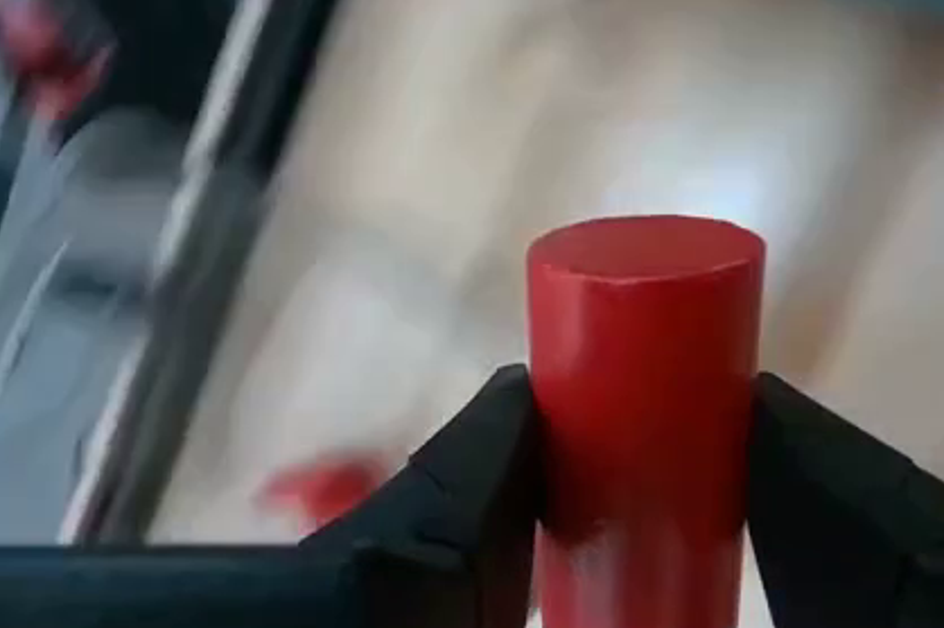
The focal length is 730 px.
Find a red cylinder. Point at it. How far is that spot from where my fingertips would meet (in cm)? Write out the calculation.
Where the fingertips would meet: pixel (643, 407), depth ≈ 11.0 cm
Red cylinder: pixel (642, 281), depth ≈ 8.3 cm
Forward = object depth - fingertip depth = 8.3 - 11.0 = -2.7 cm
Right of the fingertips ≈ -0.3 cm
Down from the fingertips ≈ -1.9 cm
Total distance = sqrt(forward^2 + right^2 + down^2) = sqrt((-2.7)^2 + (-0.3)^2 + (-1.9)^2) = 3.3 cm
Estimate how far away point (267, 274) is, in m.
0.307
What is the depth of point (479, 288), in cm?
27.9
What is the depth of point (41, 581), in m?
0.035
